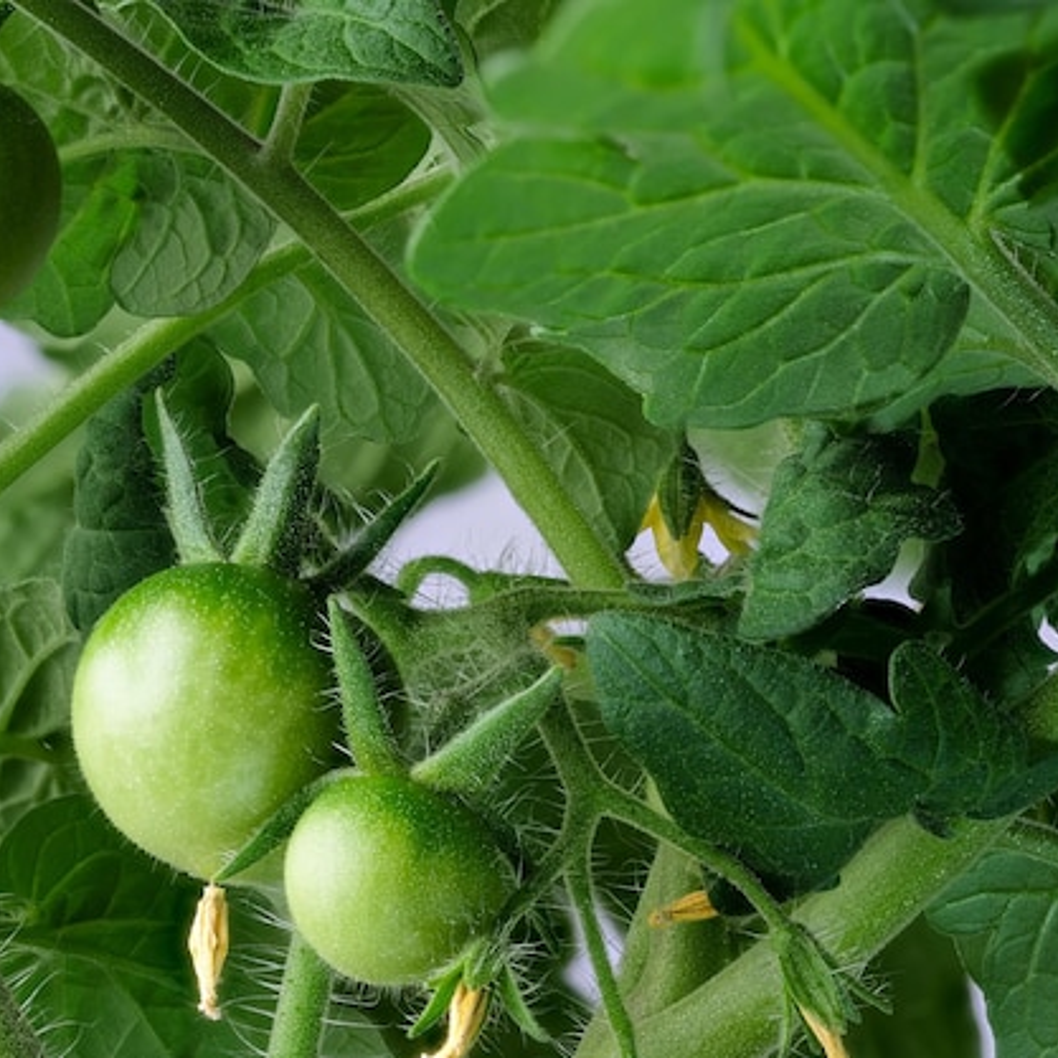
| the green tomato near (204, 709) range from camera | 36 cm |
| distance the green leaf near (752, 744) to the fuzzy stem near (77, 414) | 12 cm |
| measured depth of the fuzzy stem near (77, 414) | 45 cm |
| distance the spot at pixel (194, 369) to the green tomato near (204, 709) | 13 cm |
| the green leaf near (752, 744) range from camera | 37 cm |
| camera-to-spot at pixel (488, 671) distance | 38 cm |
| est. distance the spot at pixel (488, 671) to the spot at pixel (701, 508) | 9 cm |
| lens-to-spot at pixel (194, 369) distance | 48 cm |
